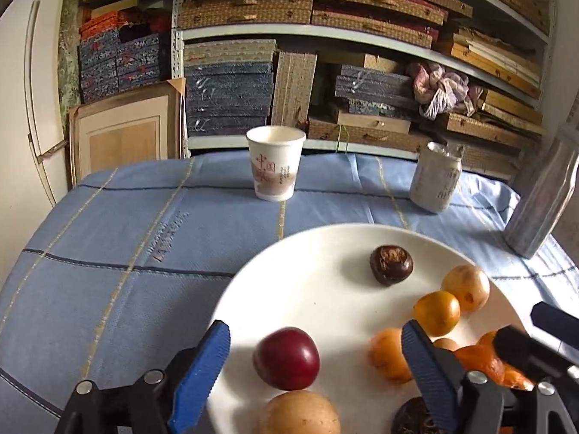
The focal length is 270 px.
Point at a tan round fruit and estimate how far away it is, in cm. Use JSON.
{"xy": [298, 423], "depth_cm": 11.4}
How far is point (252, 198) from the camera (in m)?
0.333
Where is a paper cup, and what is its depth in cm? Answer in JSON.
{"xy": [274, 145], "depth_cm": 27.6}
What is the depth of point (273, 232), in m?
0.288
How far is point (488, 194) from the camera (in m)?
0.431
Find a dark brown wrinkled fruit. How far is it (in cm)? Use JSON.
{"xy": [391, 264], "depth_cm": 22.6}
